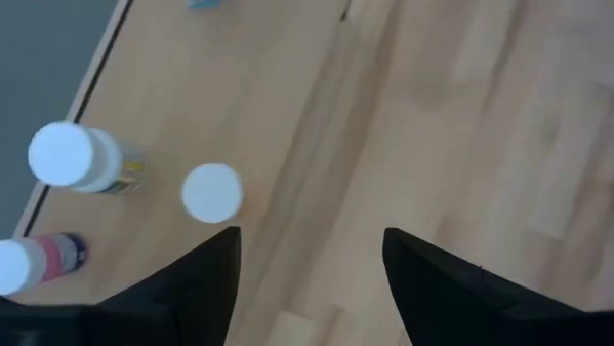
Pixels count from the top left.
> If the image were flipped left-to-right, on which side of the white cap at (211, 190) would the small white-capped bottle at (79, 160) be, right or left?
right
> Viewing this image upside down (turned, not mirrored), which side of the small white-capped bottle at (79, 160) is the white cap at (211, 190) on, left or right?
left
